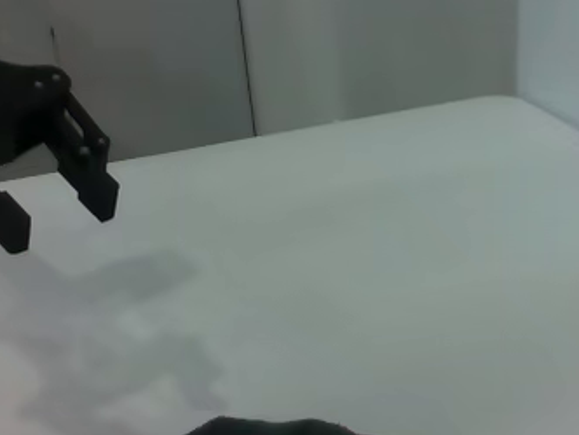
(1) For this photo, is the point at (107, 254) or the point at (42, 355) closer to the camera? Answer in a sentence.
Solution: Of the point at (107, 254) and the point at (42, 355), the lower depth value goes to the point at (42, 355).
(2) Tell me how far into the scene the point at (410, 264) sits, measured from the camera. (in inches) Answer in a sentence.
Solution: The range from the camera to the point at (410, 264) is 23.9 inches.
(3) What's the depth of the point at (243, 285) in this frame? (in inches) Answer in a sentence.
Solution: The camera depth at the point at (243, 285) is 23.6 inches.
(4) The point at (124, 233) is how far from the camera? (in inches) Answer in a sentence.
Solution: Seen from the camera, the point at (124, 233) lies at a depth of 26.5 inches.
